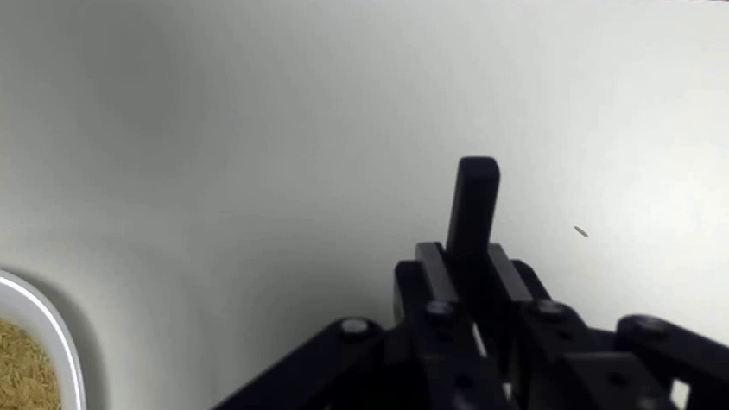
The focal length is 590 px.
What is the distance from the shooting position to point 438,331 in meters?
0.12

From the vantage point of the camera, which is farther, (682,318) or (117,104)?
(117,104)

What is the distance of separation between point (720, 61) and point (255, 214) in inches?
10.09

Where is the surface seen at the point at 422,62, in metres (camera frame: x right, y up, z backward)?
(0.032, 0.080, -0.334)

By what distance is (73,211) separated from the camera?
36.7 centimetres

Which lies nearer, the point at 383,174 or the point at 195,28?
the point at 383,174

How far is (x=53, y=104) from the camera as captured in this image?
14.94 inches

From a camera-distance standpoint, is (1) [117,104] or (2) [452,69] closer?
(2) [452,69]

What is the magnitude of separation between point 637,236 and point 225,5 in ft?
0.88

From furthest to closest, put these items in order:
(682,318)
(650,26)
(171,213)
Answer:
(171,213)
(650,26)
(682,318)

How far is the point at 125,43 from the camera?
0.37 metres

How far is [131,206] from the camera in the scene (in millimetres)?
359

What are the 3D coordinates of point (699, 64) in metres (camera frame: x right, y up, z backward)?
(0.168, 0.071, -0.304)

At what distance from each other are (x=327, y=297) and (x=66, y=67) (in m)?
0.23

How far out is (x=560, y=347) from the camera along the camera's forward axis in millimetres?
116

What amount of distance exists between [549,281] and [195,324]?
19.9 cm

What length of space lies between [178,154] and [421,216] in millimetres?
153

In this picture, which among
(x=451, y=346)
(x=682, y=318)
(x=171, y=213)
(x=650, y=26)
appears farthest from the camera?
(x=171, y=213)

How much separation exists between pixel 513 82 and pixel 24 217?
0.31m

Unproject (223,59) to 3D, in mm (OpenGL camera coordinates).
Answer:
(-86, 89, -359)

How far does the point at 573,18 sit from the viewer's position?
0.32 meters

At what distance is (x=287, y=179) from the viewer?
13.41 inches

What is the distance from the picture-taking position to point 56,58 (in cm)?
38.4
